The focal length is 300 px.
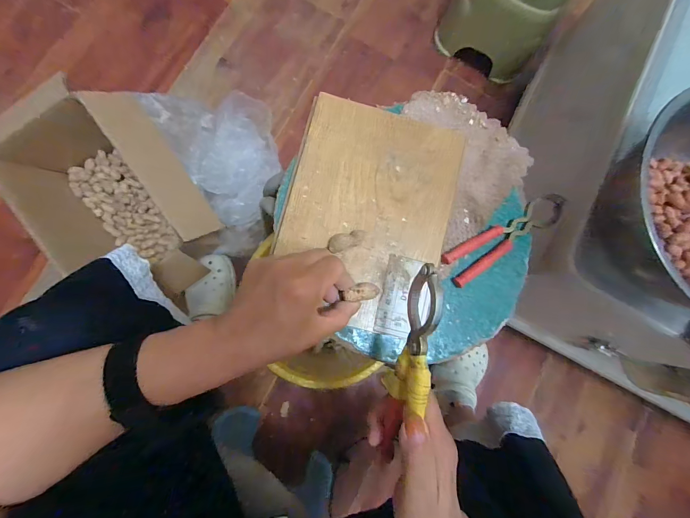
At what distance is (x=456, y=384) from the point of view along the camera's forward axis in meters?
0.663

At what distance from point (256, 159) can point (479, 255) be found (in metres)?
0.538

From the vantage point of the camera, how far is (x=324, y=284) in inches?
9.37

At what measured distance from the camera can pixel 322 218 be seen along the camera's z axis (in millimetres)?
308

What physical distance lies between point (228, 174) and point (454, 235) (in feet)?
1.570

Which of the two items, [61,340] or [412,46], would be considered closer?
[61,340]

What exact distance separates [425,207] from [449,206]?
0.084 ft

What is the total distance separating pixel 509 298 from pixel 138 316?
452mm

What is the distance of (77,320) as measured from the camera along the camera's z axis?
0.330 meters

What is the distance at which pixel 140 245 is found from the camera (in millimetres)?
657

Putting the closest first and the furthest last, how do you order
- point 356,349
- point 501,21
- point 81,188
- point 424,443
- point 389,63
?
1. point 424,443
2. point 356,349
3. point 81,188
4. point 501,21
5. point 389,63

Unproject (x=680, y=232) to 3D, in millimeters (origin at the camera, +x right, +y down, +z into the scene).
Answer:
(341, -27, 310)

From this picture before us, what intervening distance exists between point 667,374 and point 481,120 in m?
0.725

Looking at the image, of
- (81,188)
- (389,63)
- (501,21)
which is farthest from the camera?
(389,63)

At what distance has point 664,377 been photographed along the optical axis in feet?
2.145

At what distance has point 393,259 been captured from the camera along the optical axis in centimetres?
30.7

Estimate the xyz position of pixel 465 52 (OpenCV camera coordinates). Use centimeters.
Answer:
(33.2, -56.6, 83.5)

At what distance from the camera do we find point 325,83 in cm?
85.7

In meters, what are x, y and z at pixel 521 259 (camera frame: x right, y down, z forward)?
(0.195, 0.000, 0.335)

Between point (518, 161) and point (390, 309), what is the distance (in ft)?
0.734

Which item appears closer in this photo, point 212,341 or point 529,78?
point 212,341

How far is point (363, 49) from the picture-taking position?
2.900 feet

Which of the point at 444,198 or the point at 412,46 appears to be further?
the point at 412,46
